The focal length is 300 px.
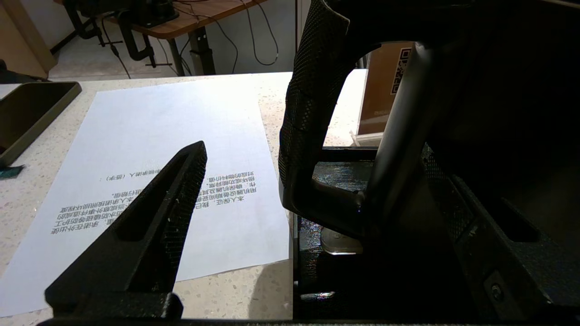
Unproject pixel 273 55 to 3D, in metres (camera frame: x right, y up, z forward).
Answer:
(-0.095, 0.624, 1.663)

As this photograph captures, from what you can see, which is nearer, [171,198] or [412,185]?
[171,198]

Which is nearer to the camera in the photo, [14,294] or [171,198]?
[171,198]

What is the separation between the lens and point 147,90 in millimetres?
403

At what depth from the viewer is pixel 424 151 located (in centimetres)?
12.6

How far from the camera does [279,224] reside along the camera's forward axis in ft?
0.804

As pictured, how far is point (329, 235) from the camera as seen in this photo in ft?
0.731

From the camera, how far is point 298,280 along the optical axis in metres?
0.204

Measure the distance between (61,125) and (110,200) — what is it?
0.158 m

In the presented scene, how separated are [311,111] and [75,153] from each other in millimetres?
291

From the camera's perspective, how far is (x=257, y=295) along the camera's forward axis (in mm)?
200

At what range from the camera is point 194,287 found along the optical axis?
202mm

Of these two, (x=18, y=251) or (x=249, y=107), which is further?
(x=249, y=107)

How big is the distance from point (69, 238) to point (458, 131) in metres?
0.273

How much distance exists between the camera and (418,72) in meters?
0.122

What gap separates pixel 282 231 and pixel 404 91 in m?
0.150

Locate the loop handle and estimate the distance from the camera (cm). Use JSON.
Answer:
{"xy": [312, 131], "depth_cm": 13.7}

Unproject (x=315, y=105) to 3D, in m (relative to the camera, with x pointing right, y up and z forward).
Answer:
(0.011, 0.026, 0.128)
